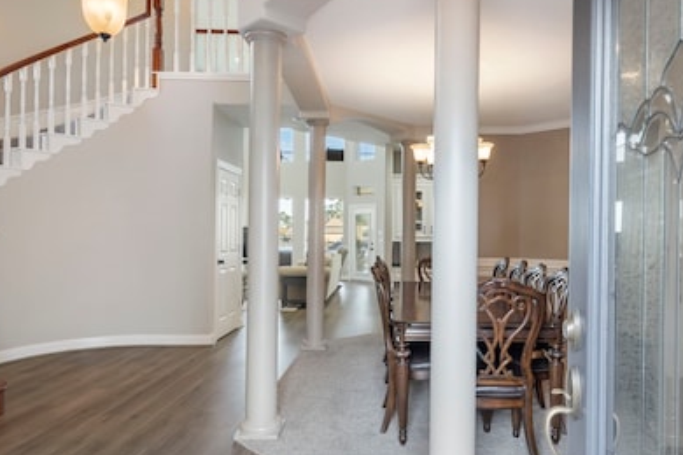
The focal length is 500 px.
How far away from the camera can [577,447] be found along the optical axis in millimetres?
1076

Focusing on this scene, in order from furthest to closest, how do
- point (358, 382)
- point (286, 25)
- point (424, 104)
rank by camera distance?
point (424, 104), point (358, 382), point (286, 25)

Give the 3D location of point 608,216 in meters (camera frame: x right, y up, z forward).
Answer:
(0.58, 0.02, 1.03)

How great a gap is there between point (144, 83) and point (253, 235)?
12.4 feet

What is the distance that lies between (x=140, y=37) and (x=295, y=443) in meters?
4.90

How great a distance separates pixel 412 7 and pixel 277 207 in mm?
1449

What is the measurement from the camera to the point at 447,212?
2020 millimetres

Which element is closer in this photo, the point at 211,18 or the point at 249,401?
the point at 249,401

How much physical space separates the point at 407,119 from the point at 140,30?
3.15 m

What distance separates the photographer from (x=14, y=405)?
387cm

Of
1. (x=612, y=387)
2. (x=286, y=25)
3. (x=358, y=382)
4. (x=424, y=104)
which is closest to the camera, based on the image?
(x=612, y=387)

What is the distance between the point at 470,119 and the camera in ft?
6.62

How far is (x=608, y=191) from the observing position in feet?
3.37

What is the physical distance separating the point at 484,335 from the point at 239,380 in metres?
2.51

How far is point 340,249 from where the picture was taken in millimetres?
12035

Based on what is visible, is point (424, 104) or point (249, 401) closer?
point (249, 401)

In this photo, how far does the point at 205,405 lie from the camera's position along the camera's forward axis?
12.5 ft

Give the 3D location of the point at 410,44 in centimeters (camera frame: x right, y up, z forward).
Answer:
(50, 130, 357)

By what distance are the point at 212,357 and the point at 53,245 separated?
1.96m

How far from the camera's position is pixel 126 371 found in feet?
15.5

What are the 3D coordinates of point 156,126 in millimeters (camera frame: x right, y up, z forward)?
(-1974, 1091, 5784)

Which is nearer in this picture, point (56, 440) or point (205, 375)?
point (56, 440)

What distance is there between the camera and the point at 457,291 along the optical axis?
200 centimetres
